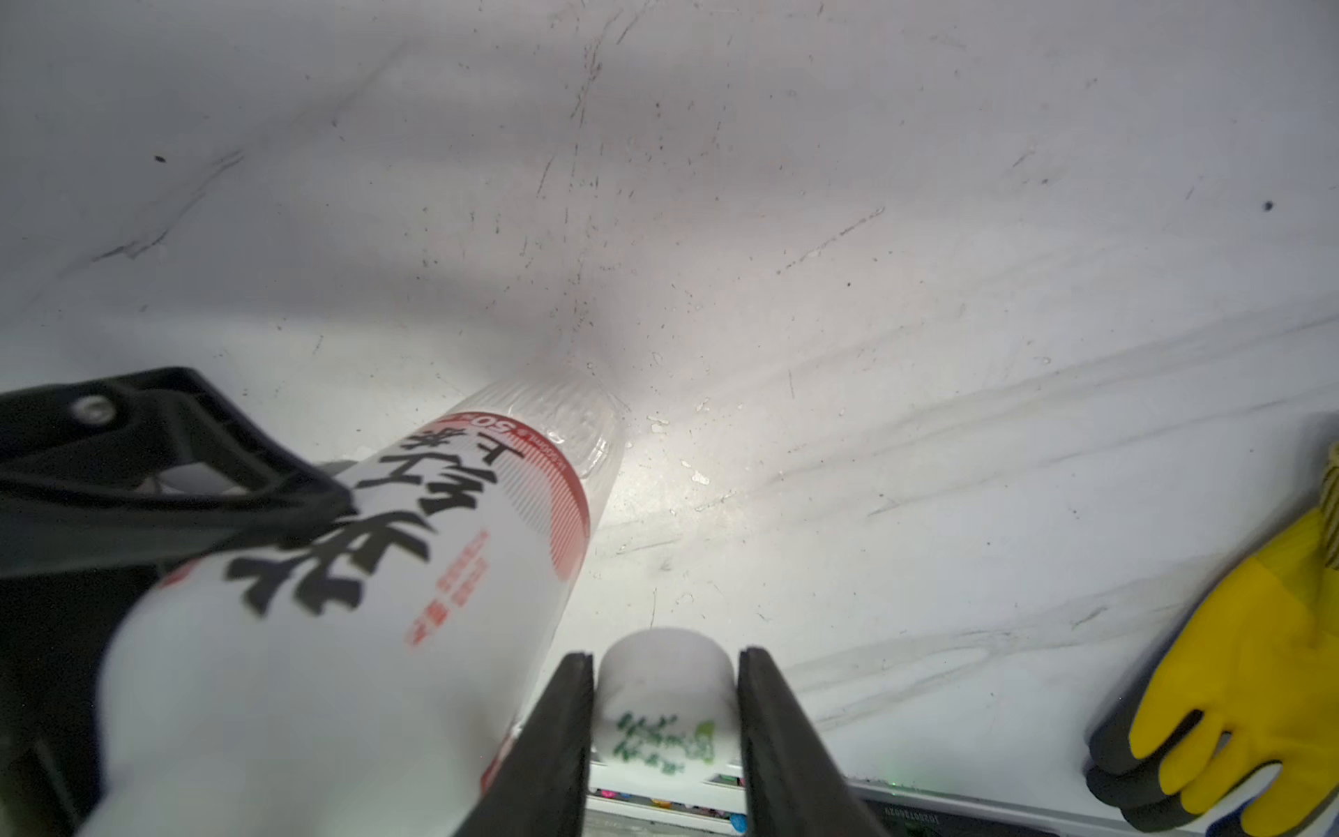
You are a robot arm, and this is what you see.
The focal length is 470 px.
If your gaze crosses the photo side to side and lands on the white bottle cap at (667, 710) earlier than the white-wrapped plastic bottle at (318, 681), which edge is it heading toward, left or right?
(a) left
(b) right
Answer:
(a) left
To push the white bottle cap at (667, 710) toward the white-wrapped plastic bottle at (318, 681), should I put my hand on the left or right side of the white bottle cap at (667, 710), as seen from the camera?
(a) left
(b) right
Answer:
(b) right
